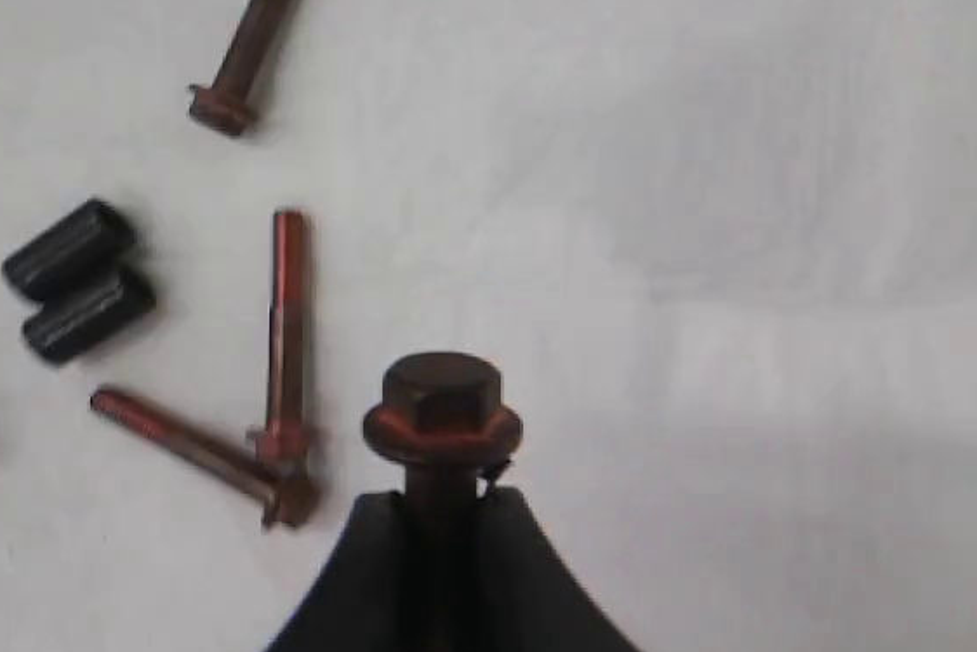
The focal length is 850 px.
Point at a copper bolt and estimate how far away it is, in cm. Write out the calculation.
Position in the image: (284, 440)
Opposite edges: (280, 211), (280, 461)
Size in the image = 461 - 211 = 250 px
Physical size ≈ 7.2 cm
Distance from the camera = focal length × physical size / size in the image = 850 × 7.2 / 250 = 24.5 cm
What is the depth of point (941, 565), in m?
0.23
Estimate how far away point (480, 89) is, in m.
0.25
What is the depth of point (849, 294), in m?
0.24
